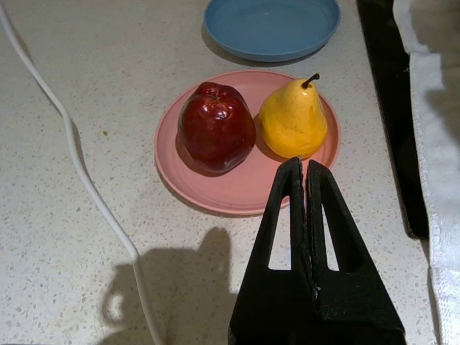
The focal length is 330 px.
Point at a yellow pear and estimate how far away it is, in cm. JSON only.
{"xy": [292, 120], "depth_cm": 31.5}
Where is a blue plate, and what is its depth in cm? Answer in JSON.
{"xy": [272, 23], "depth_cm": 50.8}
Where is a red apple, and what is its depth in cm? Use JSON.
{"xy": [216, 126], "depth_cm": 29.9}
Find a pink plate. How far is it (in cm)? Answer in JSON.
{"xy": [241, 193], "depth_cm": 34.4}
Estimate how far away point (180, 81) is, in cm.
44.4
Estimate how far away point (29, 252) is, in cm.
31.8
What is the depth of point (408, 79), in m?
0.43
